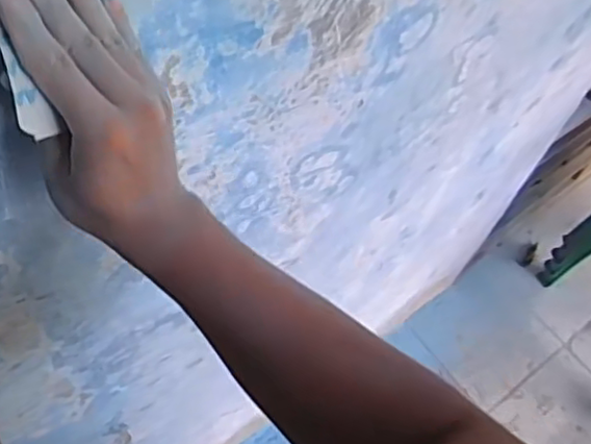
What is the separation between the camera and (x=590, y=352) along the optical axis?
1789 mm

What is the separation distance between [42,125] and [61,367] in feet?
1.299

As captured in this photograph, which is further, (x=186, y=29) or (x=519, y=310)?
(x=519, y=310)

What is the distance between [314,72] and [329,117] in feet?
0.270

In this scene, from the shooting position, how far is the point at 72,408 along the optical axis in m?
0.755

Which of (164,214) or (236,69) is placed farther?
(236,69)

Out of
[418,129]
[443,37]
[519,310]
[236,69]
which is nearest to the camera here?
[236,69]

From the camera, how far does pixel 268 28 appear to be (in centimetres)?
45.3

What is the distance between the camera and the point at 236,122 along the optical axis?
0.519 m

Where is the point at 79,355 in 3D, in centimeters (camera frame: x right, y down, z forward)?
(-21.5, 13.0, 66.0)

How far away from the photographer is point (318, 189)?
0.724m

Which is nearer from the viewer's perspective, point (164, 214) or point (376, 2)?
point (164, 214)

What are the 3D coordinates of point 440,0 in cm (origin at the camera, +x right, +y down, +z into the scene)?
(13.0, -20.1, 58.6)

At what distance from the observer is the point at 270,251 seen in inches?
30.58

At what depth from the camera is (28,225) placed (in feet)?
1.457

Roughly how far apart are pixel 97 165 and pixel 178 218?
0.062 m

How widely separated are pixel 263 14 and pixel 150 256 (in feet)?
0.590

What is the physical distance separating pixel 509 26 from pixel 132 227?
1.748 feet

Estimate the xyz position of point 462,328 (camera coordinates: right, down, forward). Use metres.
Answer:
(0.424, 0.266, 1.764)

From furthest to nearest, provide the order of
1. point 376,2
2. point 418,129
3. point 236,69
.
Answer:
point 418,129, point 376,2, point 236,69

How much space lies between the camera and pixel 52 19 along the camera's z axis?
30.7 cm

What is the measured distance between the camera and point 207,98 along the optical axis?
0.468m

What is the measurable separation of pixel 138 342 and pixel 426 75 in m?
0.421
